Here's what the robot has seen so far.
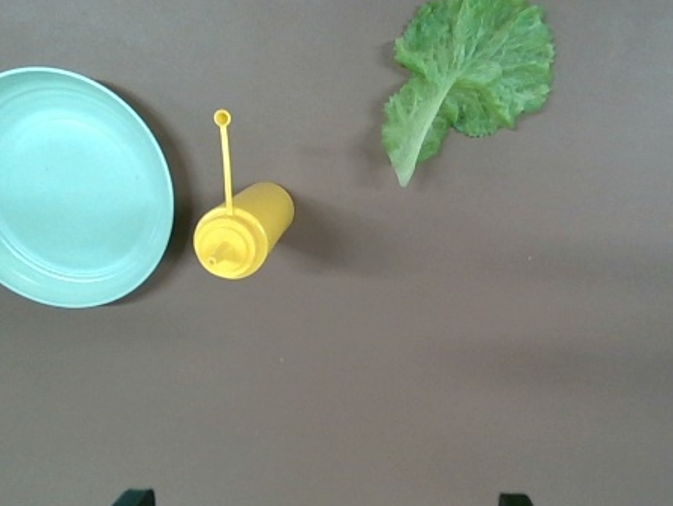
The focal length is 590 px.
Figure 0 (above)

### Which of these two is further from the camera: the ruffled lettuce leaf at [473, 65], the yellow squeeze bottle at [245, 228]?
The ruffled lettuce leaf.

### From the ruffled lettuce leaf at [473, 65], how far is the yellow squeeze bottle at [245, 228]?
22.4 cm.

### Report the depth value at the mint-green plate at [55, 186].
52.2 cm.

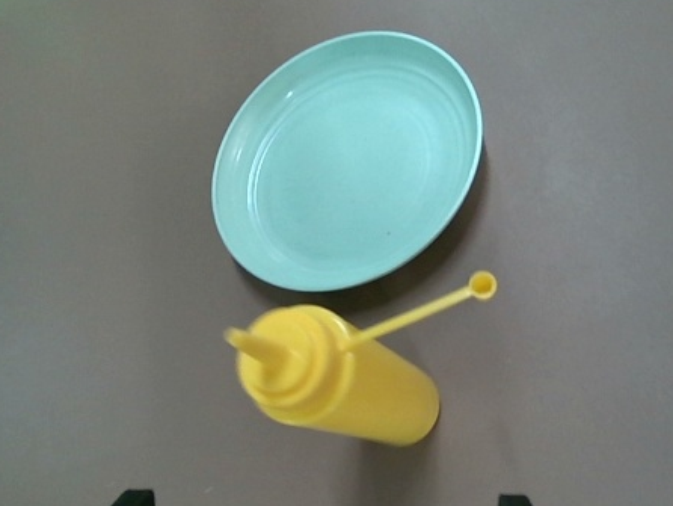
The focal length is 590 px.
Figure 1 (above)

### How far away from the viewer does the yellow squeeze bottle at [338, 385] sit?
21.6 cm.

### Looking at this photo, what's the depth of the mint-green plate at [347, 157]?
42.1 cm.

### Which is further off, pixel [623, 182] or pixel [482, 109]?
Pixel [482, 109].

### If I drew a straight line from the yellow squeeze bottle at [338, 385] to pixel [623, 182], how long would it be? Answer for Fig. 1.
22.8 cm.

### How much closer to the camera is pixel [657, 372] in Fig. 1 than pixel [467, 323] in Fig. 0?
22.9 cm.

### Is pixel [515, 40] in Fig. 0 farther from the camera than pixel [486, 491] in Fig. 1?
Yes.

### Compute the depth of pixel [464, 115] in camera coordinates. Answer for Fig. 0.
47.7 cm.

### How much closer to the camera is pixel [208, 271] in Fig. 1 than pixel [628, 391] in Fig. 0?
8.0 cm.

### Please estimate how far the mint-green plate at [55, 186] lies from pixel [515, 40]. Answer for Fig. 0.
40.2 cm.

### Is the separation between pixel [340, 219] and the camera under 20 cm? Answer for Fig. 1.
No.

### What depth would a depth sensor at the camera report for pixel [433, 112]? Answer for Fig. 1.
40.3 cm.

